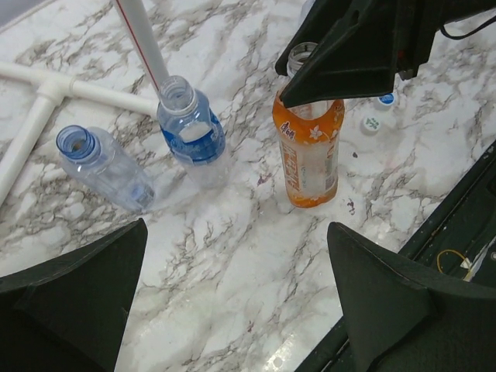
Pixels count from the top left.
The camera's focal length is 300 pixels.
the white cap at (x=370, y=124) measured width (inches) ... 1.2
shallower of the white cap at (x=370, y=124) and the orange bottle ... orange bottle
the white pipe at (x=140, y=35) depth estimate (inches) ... 11.7
